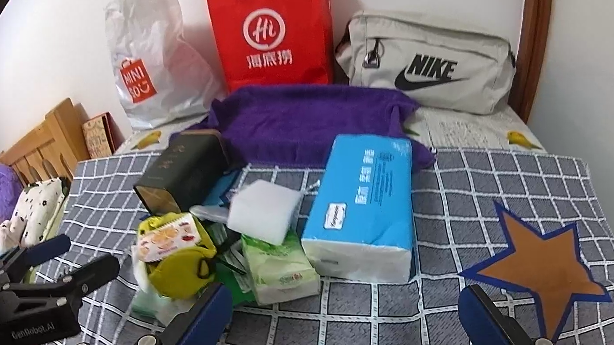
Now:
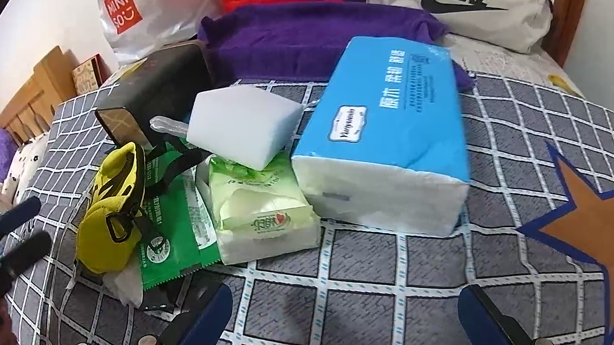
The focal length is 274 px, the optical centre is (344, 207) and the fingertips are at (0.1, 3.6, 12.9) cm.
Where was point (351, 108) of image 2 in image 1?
[336, 205]
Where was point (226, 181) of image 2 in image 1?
[257, 252]
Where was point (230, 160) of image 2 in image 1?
[257, 238]
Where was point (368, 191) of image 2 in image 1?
[349, 257]
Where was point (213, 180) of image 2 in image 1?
[247, 250]
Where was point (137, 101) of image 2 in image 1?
[174, 183]
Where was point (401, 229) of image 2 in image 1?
[374, 280]
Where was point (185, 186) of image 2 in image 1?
[224, 253]
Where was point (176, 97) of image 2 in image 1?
[201, 178]
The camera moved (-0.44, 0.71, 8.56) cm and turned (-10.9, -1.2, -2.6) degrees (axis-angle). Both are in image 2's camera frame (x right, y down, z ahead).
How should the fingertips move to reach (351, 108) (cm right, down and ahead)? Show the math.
Match in image 1: (336, 205)
Lens distortion: too large to triangulate
Estimated depth ≈ 14.1 cm
Right of the camera ≈ 0.4 cm
Down from the camera ≈ -5.4 cm
Offset = (right, down, depth) − fingertips = (0.4, -5.4, 14.1) − (0.1, 3.6, 12.9) = (0.3, -9.0, 1.2) cm
Between the fingers? no
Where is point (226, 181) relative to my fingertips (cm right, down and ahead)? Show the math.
Match in image 1: (257, 252)
Lens distortion: small
Without the rotation = (257, 252) rotated by (10.9, 1.2, 2.6) degrees = (264, 196)
Parallax in x = 264 − 226 = 38 px
Pixels from centre = 264 − 344 = -80 px
Depth = (focal length × move right − pixels from centre × move ahead) / parallax = (274 × (-0.44) − (-80) × 8.56) / 38 = (-120.56 − (-684.8)) / 38 = 564.24 / 38 = 14.8 cm
Right of the camera ≈ -6.9 cm
Down from the camera ≈ -1.5 cm
Offset = (right, down, depth) − fingertips = (-6.9, -1.5, 14.8) − (0.1, 3.6, 12.9) = (-7.0, -5.1, 1.9) cm
Between the fingers? no
